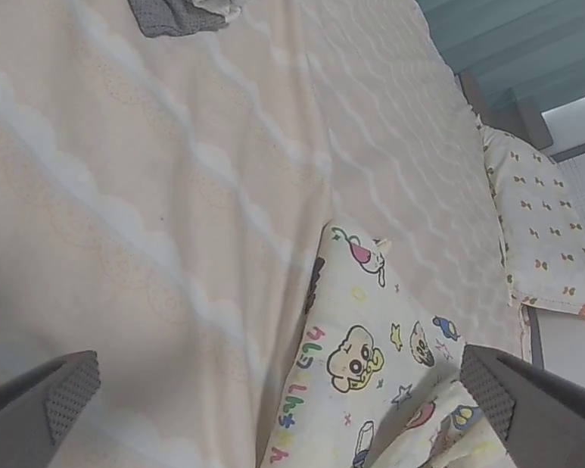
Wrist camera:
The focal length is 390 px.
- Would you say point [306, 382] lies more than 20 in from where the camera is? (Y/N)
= N
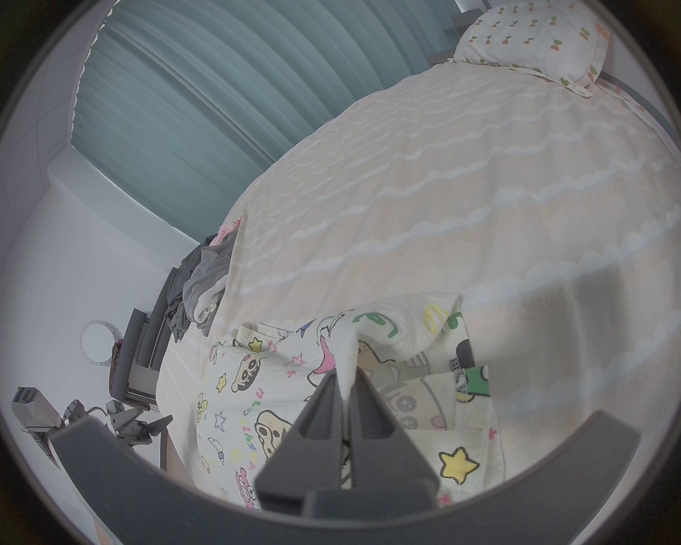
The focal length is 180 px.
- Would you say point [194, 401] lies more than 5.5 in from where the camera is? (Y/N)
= Y
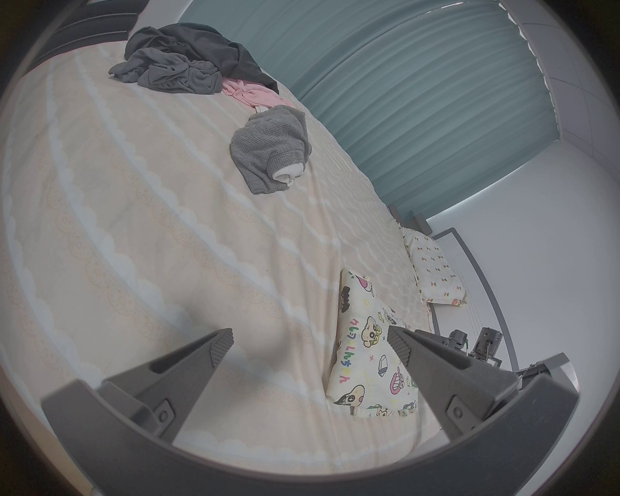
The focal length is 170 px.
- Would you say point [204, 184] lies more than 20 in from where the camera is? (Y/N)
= N
